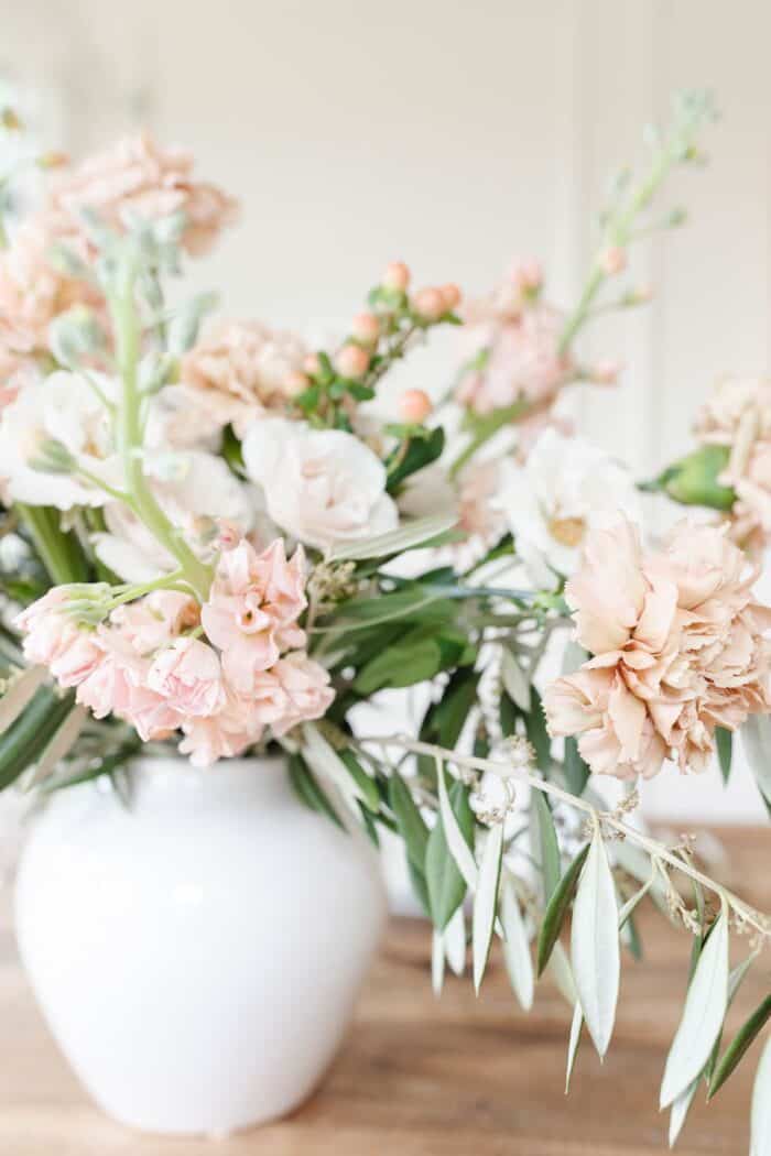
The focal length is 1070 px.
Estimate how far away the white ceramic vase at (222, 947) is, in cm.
61.6
